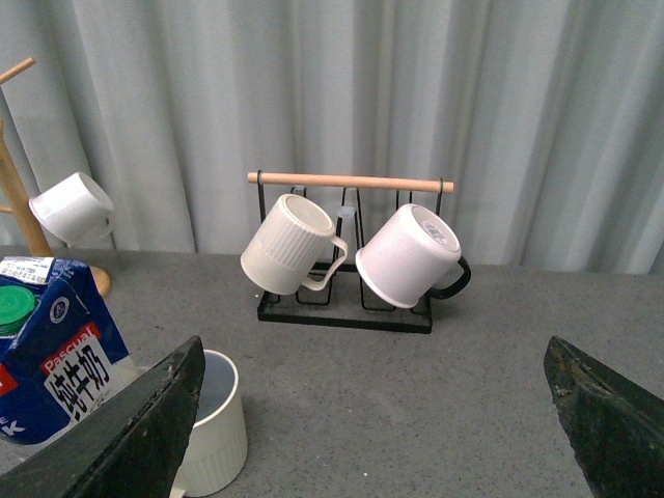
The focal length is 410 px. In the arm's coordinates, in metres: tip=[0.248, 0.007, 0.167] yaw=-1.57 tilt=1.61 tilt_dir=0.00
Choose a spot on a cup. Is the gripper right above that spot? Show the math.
Cup: at (213, 431)
Spot straight below the gripper: below the image
Gap right in the image ≈ -0.102 m
Gap up in the image ≈ 0.131 m
Image right, in the arm's axes = (cos(yaw), sin(yaw)) = (cos(-1.57), sin(-1.57)) = (0.001, -1.000)
Image up, in the arm's axes = (-sin(yaw), cos(yaw)) = (1.000, 0.001)
Move = gap right × image right + gap up × image up = -0.102 × (0.001, -1.000) + 0.131 × (1.000, 0.001) = (0.131, 0.102) m
New position = tip + move = (0.248, 0.007) + (0.131, 0.102) = (0.379, 0.109) m
Distance to move = √(0.131² + 0.102²) = 0.166 m
Lined up (within 0.02 m)? 0.166 ≥ 0.02, so no
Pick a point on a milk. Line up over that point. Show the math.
Milk: at (52, 353)
Spot straight below the gripper: below the image
Gap right in the image ≈ -0.159 m
Gap up in the image ≈ 0.090 m
Image right, in the arm's axes = (cos(yaw), sin(yaw)) = (cos(-1.57), sin(-1.57)) = (0.001, -1.000)
Image up, in the arm's axes = (-sin(yaw), cos(yaw)) = (1.000, 0.001)
Move = gap right × image right + gap up × image up = -0.159 × (0.001, -1.000) + 0.090 × (1.000, 0.001) = (0.090, 0.159) m
New position = tip + move = (0.248, 0.007) + (0.090, 0.159) = (0.338, 0.166) m
Distance to move = √(0.090² + 0.159²) = 0.183 m
Lined up already (within 0.02 m)? 0.183 ≥ 0.02, so no
